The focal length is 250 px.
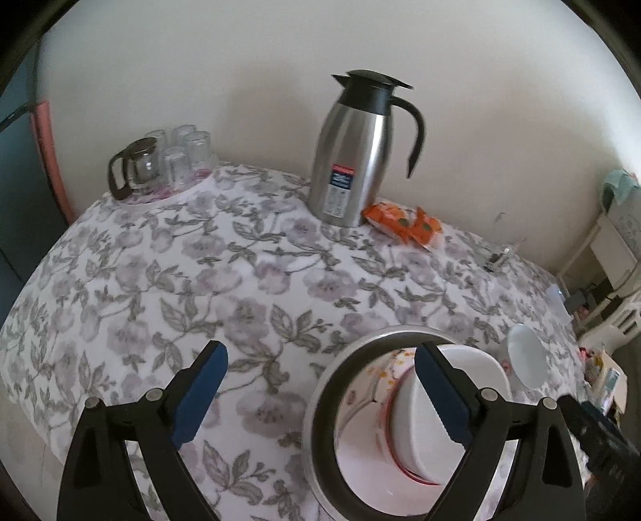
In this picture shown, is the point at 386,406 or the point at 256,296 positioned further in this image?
the point at 256,296

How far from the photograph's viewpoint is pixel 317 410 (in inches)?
7.35

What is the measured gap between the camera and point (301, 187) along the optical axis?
1.670 feet

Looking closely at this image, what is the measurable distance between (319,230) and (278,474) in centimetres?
37.1

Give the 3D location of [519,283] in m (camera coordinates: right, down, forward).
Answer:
(0.475, 0.018, 0.443)

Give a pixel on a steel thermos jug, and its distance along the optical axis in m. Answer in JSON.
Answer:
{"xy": [353, 160], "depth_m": 0.349}

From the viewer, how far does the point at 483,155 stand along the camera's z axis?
415 millimetres

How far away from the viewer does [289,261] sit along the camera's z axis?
368mm

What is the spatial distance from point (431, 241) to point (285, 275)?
270 mm

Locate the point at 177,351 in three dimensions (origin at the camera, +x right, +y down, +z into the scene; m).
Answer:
(-0.171, 0.091, 0.250)

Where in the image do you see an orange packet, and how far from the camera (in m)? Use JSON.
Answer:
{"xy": [405, 225], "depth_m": 0.426}

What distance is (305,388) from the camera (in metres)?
0.254

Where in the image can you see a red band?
[388,429]

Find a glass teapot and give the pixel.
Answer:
(143, 164)

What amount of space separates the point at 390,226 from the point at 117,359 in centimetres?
47.7

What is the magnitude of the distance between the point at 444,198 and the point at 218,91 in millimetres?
604

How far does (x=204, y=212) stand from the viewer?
0.412m

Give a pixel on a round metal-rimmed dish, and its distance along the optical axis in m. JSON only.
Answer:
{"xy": [385, 335], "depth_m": 0.243}

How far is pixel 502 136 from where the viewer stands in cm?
36.6

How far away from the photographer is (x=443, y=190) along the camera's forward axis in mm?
506

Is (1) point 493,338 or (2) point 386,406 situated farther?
(1) point 493,338

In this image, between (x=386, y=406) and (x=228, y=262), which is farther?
(x=228, y=262)
